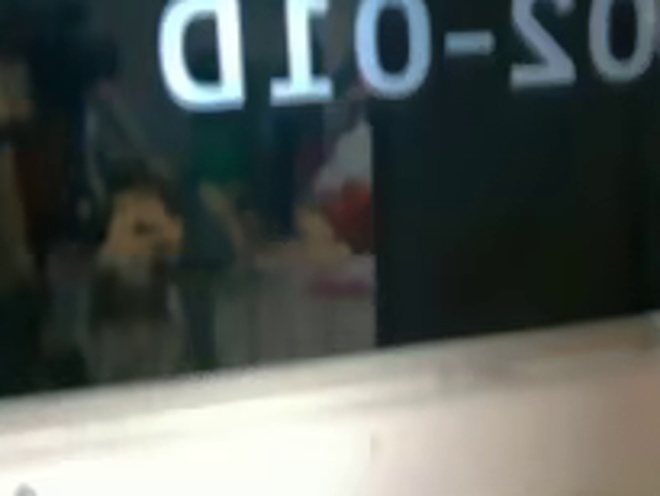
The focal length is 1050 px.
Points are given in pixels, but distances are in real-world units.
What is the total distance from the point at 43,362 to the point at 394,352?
11.23 inches

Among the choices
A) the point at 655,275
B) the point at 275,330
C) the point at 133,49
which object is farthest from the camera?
the point at 655,275

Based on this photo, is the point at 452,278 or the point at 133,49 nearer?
the point at 133,49

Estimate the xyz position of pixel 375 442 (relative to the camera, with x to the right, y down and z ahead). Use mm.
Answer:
(38, 162, 878)

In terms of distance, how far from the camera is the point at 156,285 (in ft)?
2.741

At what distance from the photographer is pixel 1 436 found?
80.7cm

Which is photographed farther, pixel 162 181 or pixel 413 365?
pixel 413 365

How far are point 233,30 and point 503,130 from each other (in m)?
0.240

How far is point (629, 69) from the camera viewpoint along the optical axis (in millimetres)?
884

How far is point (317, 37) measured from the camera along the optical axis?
82.4 cm

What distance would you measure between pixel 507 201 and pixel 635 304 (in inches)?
6.29

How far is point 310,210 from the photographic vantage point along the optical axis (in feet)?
2.790

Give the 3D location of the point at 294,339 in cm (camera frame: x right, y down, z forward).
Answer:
(-2.8, 7.5, 87.0)

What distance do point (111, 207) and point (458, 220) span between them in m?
0.285

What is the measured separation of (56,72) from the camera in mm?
789

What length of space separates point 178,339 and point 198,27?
24.8 centimetres

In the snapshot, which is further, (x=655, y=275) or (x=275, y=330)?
(x=655, y=275)

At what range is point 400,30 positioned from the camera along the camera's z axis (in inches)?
32.94

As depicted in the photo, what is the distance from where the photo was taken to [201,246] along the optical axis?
2.747ft

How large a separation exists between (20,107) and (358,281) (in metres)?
0.300

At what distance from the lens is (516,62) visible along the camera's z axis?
862 millimetres

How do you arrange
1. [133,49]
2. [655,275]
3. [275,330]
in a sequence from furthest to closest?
1. [655,275]
2. [275,330]
3. [133,49]

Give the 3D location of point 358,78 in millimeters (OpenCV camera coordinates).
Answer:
(24, -136, 837)
